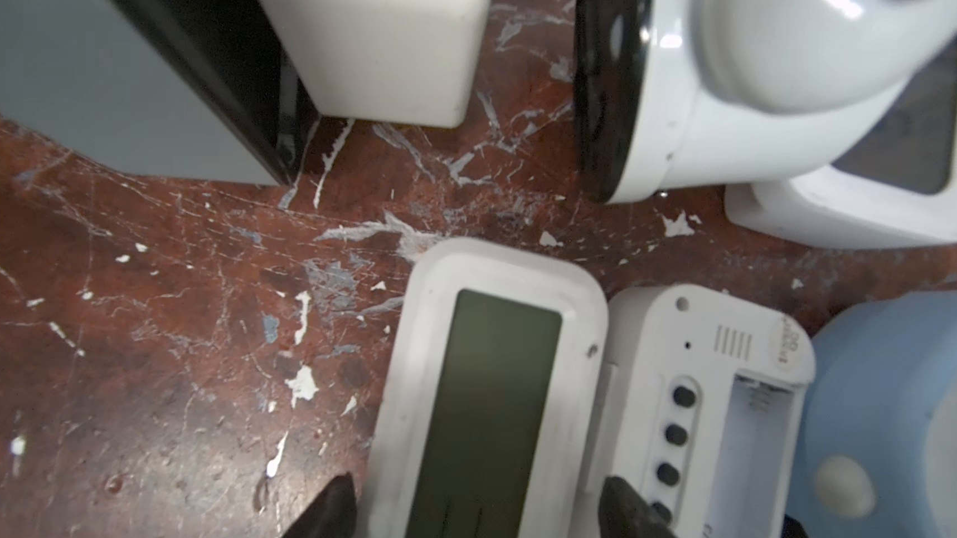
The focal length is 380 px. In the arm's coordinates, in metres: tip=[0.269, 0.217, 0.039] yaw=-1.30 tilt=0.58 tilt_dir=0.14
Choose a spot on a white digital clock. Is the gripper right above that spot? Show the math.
White digital clock: at (485, 416)
Spot straight below the gripper: (477, 491)
Offset right in the image ≈ 0.002 m
Offset up in the image ≈ 0.018 m
Image right, in the arm's axes = (cos(yaw), sin(yaw)) = (cos(-1.30), sin(-1.30)) = (0.267, -0.964)
Image up, in the arm's axes = (-sin(yaw), cos(yaw)) = (0.964, 0.267)
Move = offset right × image right + offset up × image up = 0.002 × (0.267, -0.964) + 0.018 × (0.964, 0.267) = (0.018, 0.003) m
New position = tip + move = (0.269, 0.217) + (0.018, 0.003) = (0.287, 0.220) m
Distance to move = √(0.018² + 0.003²) = 0.018 m
Lined up (within 0.02 m)? 0.018 < 0.02, so yes
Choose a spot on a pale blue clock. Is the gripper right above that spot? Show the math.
Pale blue clock: at (906, 433)
Spot straight below the gripper: (477, 491)
Offset right in the image ≈ 0.105 m
Offset up in the image ≈ 0.015 m
Image right, in the arm's axes = (cos(yaw), sin(yaw)) = (cos(-1.30), sin(-1.30)) = (0.267, -0.964)
Image up, in the arm's axes = (-sin(yaw), cos(yaw)) = (0.964, 0.267)
Move = offset right × image right + offset up × image up = 0.105 × (0.267, -0.964) + 0.015 × (0.964, 0.267) = (0.042, -0.097) m
New position = tip + move = (0.269, 0.217) + (0.042, -0.097) = (0.311, 0.120) m
Distance to move = √(0.042² + (-0.097)²) = 0.106 m
Lined up (within 0.02 m)? 0.106 ≥ 0.02, so no
